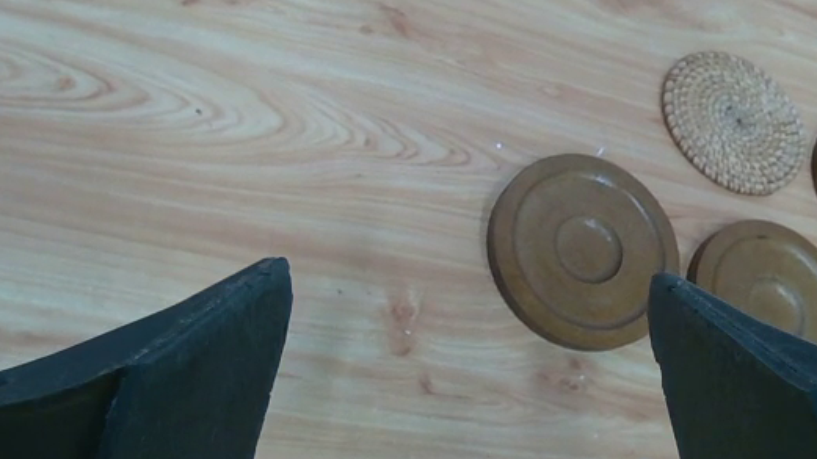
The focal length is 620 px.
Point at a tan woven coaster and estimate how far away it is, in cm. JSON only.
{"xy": [734, 122], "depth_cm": 40.6}
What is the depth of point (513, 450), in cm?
28.8
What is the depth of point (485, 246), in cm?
32.5
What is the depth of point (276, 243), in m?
0.30
